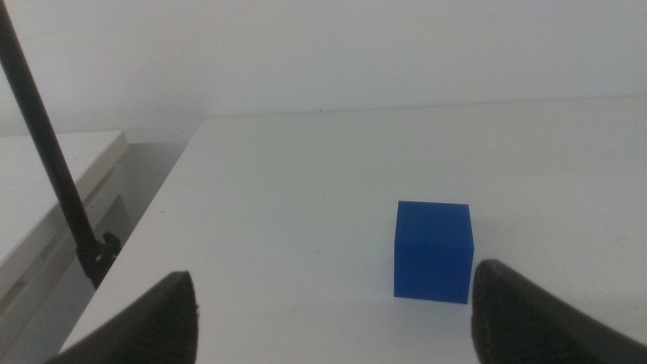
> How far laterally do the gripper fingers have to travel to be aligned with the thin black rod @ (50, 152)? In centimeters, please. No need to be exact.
Roughly 25 centimeters left for the thin black rod @ (50, 152).
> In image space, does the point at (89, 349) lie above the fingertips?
No.
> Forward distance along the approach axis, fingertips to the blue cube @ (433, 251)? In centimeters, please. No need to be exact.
Around 17 centimeters forward.
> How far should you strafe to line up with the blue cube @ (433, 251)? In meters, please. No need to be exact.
Close to 0.07 meters right.
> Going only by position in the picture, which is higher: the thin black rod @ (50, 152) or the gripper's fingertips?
In the picture, the thin black rod @ (50, 152) appears higher than the gripper's fingertips.
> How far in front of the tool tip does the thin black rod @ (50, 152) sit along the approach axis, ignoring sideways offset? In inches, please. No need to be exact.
I'd say 12 inches.
